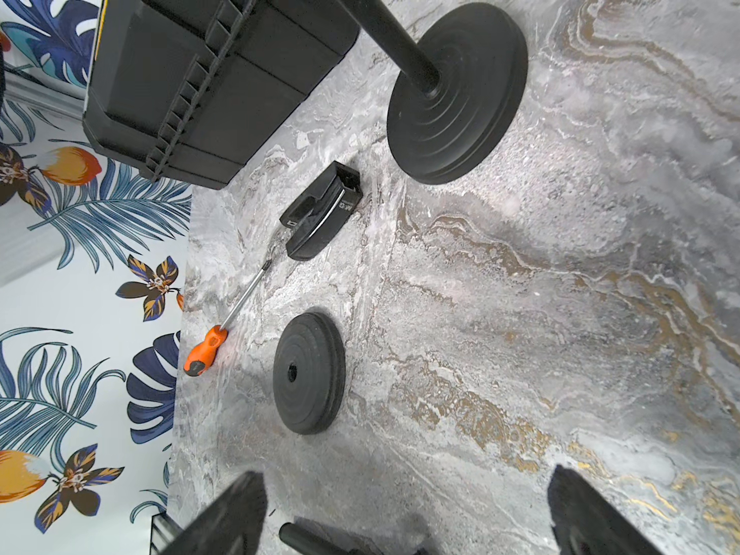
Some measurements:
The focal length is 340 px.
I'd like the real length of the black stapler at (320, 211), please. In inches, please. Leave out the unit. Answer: 4
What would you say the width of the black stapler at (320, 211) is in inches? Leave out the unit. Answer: 2
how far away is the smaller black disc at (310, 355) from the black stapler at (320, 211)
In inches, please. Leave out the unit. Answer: 5
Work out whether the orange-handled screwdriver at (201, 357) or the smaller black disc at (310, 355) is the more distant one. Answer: orange-handled screwdriver
